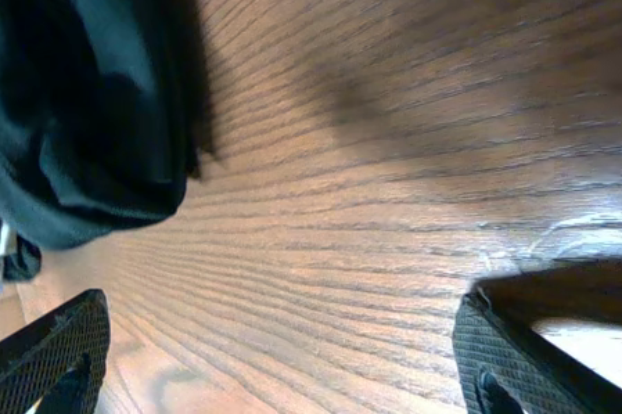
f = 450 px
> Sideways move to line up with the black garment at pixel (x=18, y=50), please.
left by 9.0 cm
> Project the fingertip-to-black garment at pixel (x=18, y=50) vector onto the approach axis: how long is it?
8.0 cm
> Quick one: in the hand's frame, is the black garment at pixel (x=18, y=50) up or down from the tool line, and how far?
up by 4.4 cm
